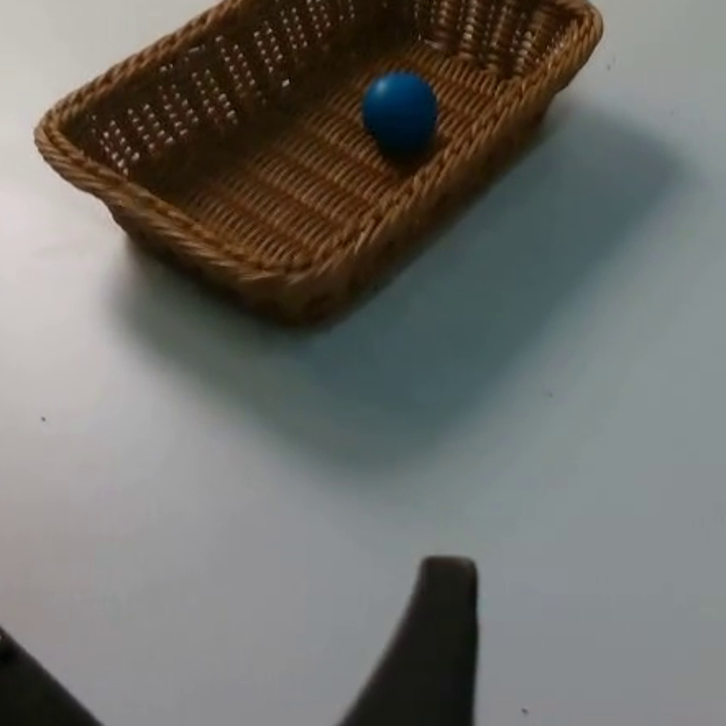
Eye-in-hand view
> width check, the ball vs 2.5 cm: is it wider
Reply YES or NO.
YES
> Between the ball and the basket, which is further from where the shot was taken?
ball
